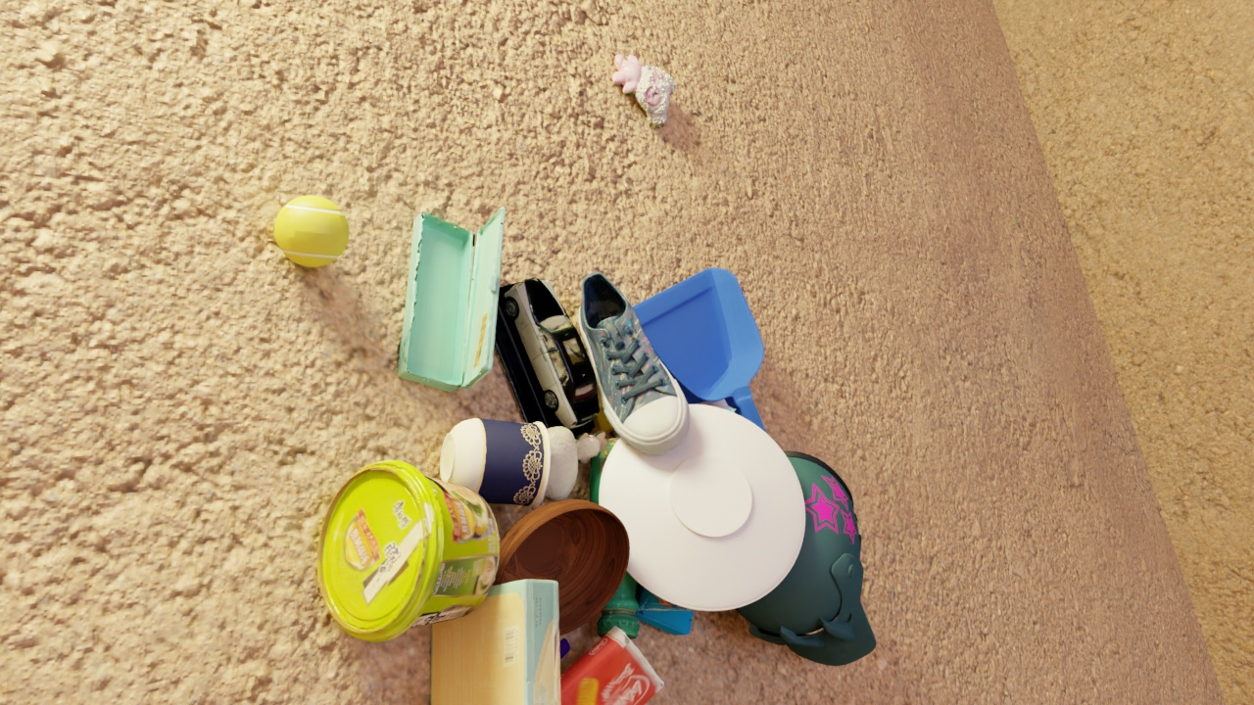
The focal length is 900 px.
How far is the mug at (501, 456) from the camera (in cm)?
88.6
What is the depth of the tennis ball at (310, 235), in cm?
82.7
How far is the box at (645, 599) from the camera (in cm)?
102.9
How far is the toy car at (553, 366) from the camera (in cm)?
98.7
